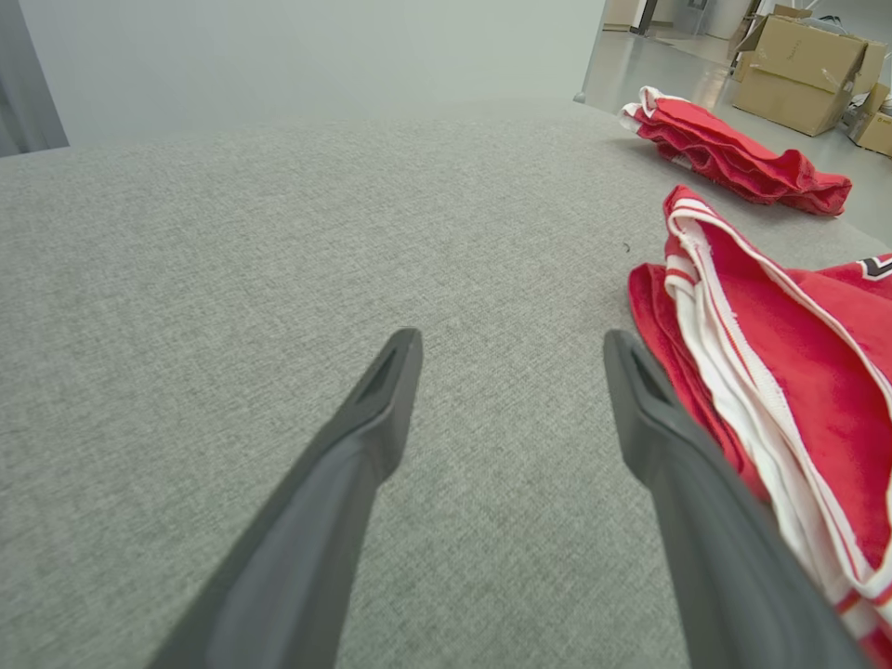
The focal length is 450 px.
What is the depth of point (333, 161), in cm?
27.0
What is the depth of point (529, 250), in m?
0.24
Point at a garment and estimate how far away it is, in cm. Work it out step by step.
Location: (703, 145)
Edges: (623, 107), (843, 208)
Size in pixels = √((843 - 623)² + (208 - 107)²) = 242 px
Real size ≈ 20.5 cm
Depth = focal length · real size / size in pixels = 450 · 20.5 / 242 = 38.1 cm
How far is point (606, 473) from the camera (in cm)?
15.2
